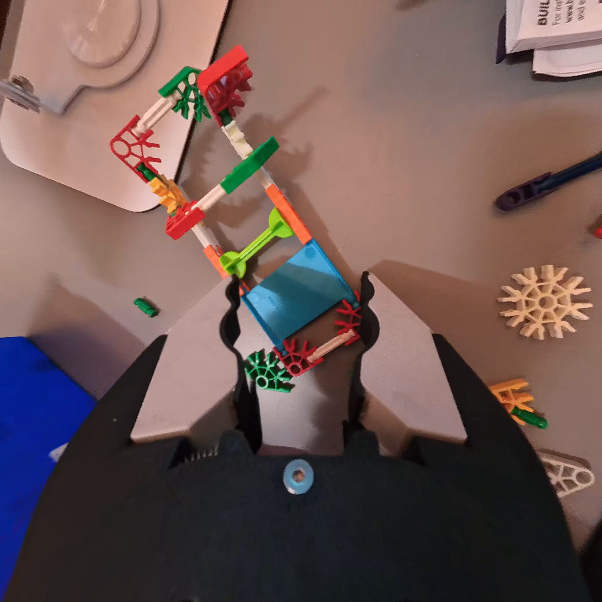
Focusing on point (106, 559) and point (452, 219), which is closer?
point (106, 559)

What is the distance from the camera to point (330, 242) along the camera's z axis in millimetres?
155

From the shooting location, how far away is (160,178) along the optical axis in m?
0.148

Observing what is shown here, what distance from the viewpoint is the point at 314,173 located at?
15.5 centimetres

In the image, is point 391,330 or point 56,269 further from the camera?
point 56,269

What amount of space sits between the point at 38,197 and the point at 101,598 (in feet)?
0.906

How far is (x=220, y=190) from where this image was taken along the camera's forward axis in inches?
5.06

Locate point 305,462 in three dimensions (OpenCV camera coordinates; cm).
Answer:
(0.1, 3.3, 5.1)

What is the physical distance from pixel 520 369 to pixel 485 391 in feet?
0.316

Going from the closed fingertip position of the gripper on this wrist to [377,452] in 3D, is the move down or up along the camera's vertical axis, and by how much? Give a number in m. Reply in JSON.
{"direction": "down", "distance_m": 0.049}

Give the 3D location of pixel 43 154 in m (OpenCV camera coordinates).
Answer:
(-0.199, -0.113, 0.195)

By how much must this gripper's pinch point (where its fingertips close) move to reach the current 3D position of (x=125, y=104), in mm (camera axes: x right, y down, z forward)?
(-124, -123, 26)

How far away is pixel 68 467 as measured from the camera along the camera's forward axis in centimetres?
5.4

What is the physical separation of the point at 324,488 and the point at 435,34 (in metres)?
0.213

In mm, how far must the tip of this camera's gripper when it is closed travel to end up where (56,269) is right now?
202

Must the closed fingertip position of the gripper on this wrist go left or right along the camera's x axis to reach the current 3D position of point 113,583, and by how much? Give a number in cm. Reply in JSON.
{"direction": "left", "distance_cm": 2.8}

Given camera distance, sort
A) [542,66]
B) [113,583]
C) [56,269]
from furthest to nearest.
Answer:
[56,269] > [542,66] > [113,583]

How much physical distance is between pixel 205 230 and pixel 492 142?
17.0 centimetres

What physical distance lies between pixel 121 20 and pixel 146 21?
0.016 m

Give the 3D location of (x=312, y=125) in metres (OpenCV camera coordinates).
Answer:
(0.007, -0.107, 0.154)

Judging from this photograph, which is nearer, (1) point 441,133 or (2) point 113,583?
(2) point 113,583

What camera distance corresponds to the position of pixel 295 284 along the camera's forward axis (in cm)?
15.4

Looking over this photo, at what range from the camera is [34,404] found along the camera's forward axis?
16.6 cm

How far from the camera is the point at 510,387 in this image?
133 mm

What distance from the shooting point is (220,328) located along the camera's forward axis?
0.092 meters

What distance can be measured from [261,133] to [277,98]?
22 mm

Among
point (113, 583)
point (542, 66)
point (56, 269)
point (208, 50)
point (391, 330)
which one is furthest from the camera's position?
point (56, 269)
